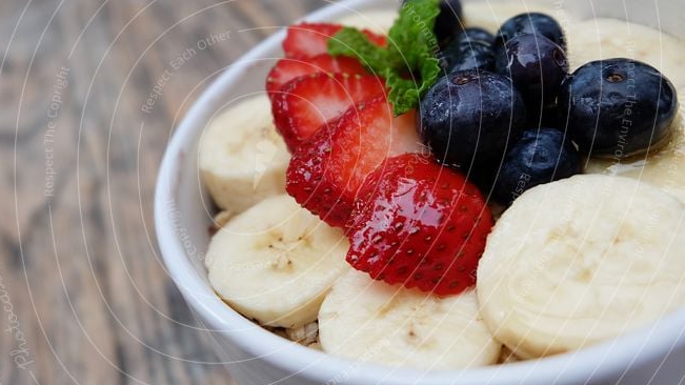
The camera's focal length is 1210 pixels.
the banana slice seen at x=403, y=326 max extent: 3 cm
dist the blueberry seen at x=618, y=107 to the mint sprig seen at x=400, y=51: 5 cm
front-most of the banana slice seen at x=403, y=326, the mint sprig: the banana slice
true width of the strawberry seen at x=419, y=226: 2 cm
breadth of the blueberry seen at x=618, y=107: 2 cm
